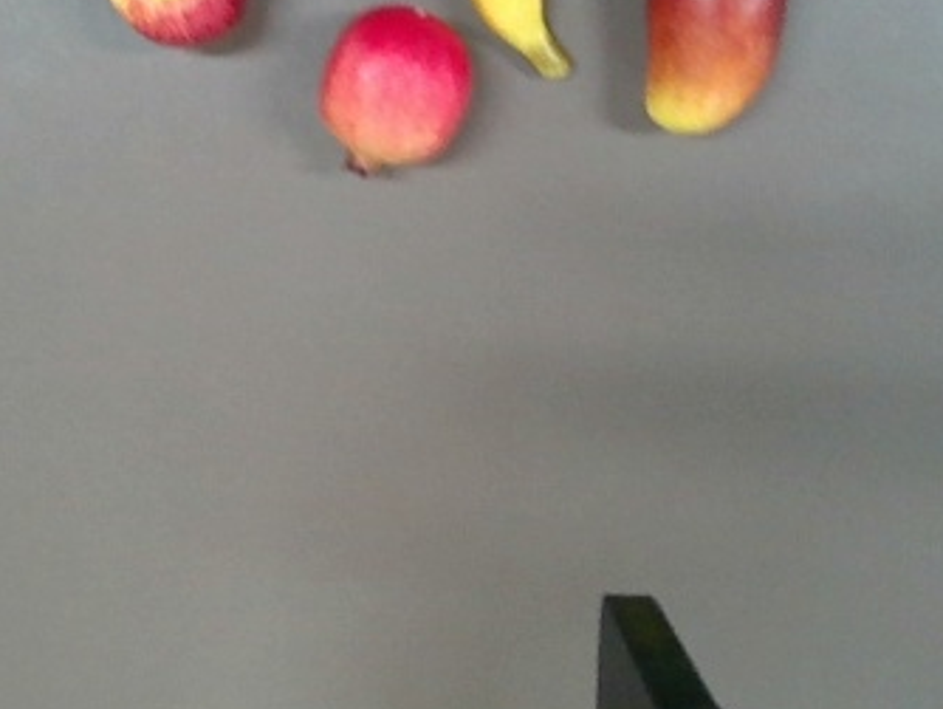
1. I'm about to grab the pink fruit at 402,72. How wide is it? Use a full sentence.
Side to side, the width of the pink fruit at 402,72 is about 2.8 inches.
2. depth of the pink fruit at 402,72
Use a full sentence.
From the look of it, the pink fruit at 402,72 is 20.5 inches from the camera.
